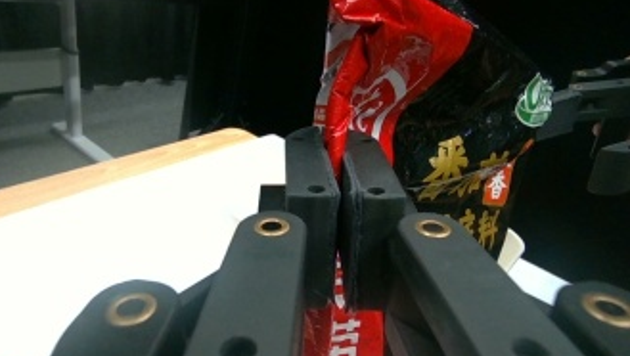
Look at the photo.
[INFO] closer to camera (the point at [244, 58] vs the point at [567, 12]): The point at [567, 12]
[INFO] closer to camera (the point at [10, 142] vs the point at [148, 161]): The point at [148, 161]
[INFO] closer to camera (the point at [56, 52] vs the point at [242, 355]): The point at [242, 355]
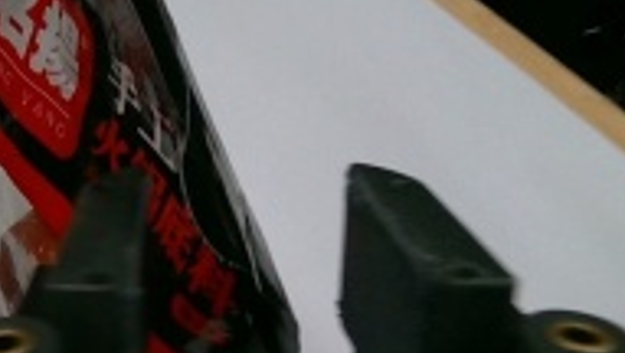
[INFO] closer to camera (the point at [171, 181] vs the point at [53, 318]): The point at [53, 318]
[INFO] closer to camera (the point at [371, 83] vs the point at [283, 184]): The point at [283, 184]
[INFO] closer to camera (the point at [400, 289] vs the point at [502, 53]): The point at [400, 289]
